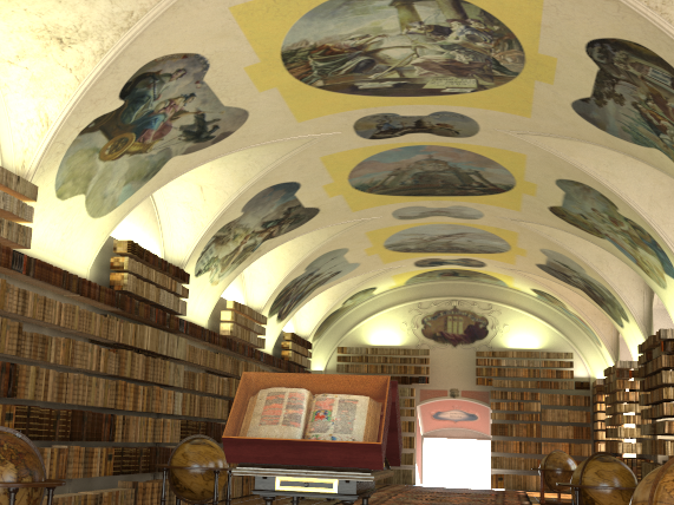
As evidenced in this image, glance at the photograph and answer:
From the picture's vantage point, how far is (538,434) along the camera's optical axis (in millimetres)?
37314

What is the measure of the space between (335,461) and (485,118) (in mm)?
12336

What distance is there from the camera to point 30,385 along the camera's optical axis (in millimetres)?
14645

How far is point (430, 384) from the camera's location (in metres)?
39.0

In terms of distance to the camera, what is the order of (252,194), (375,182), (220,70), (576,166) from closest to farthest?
(220,70) < (576,166) < (252,194) < (375,182)

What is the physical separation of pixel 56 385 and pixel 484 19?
8.26 metres

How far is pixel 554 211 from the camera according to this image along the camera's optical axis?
82.0 feet

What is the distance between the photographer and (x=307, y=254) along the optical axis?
29426 millimetres

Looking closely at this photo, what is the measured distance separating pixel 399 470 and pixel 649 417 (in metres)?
15.8

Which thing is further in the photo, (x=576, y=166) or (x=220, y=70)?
(x=576, y=166)

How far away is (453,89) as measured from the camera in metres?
18.1

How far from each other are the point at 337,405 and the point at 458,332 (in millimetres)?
31111

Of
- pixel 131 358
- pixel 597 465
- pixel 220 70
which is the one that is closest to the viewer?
pixel 597 465

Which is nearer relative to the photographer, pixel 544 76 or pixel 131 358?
pixel 544 76

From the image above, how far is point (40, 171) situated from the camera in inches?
598

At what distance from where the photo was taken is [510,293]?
3914 cm

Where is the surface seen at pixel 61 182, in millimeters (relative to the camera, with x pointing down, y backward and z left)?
(-1081, -15926, 4241)

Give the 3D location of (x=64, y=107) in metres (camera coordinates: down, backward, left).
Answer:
(-2.05, -14.62, 3.87)

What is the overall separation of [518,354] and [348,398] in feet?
99.0

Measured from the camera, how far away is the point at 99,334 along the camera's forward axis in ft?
56.8

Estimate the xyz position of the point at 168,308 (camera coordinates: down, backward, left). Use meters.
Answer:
(1.13, -21.09, 3.41)

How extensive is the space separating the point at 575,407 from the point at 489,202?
14452mm

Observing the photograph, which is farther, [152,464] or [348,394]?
[152,464]
